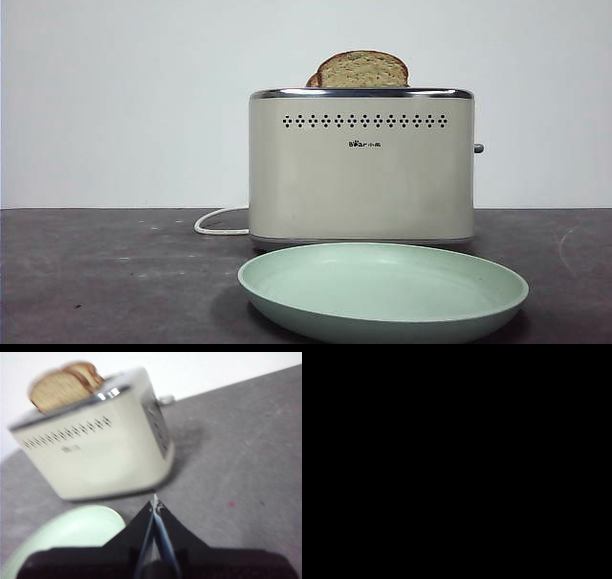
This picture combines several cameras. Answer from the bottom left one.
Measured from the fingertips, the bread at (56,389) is 28 centimetres away.
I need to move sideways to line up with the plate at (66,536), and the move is 15 centimetres left.
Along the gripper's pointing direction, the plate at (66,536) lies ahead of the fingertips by 17 centimetres.
